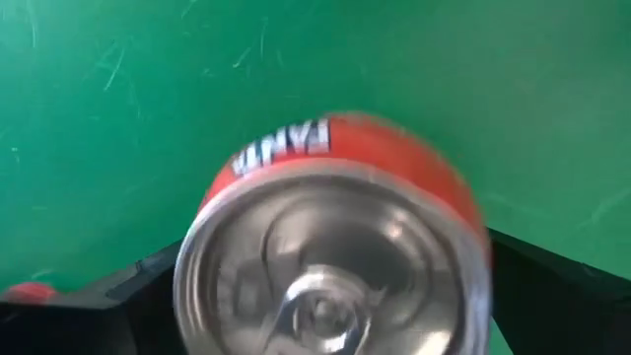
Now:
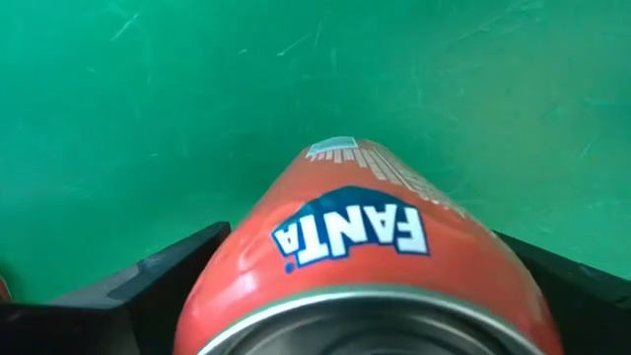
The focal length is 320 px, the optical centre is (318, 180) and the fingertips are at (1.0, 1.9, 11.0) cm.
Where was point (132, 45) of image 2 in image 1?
[121, 91]
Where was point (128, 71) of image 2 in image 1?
[122, 112]
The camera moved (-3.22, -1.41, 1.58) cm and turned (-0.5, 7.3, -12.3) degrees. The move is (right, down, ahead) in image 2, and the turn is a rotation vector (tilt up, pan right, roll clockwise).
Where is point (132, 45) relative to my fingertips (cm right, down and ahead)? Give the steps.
Match in image 1: (121, 91)
Lens distortion: small
Without the rotation = (121, 91) rotated by (0.5, -7.3, 12.3) degrees = (86, 32)
Shift in x = 86 - 132 = -46 px
Pixels from centre = 86 - 318 = -232 px
Depth = (focal length * move right - pixels from centre * move ahead) / shift = (320 * (-3.22) - (-232) * 1.58) / (-46) = (-1030.4 - (-366.56)) / (-46) = -663.84 / (-46) = 14.4 cm
Right of the camera = (x - centre x) * depth / focal length = (132 - 318) * 14.4 / 320 = -8.4 cm
Down from the camera = (y - centre y) * depth / focal length = (45 - 180) * 14.4 / 320 = -6.1 cm
From the fingertips = (right, down, depth) - fingertips = (-8.4, -6.1, 14.4) - (1.0, 1.9, 11.0) = (-9.4, -8.0, 3.4) cm
Would the fingertips close on that exact spot? no
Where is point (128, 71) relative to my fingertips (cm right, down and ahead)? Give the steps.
Match in image 1: (122, 112)
Lens distortion: small
Without the rotation = (122, 112) rotated by (0.5, -7.3, 12.3) degrees = (83, 54)
Shift in x = 83 - 128 = -45 px
Pixels from centre = 83 - 318 = -235 px
Depth = (focal length * move right - pixels from centre * move ahead) / shift = (320 * (-3.22) - (-235) * 1.58) / (-45) = (-1030.4 - (-371.3)) / (-45) = -659.1 / (-45) = 14.6 cm
Right of the camera = (x - centre x) * depth / focal length = (128 - 318) * 14.6 / 320 = -8.7 cm
Down from the camera = (y - centre y) * depth / focal length = (71 - 180) * 14.6 / 320 = -5.0 cm
From the fingertips = (right, down, depth) - fingertips = (-8.7, -5.0, 14.6) - (1.0, 1.9, 11.0) = (-9.7, -6.9, 3.6) cm
Would the fingertips close on that exact spot? no
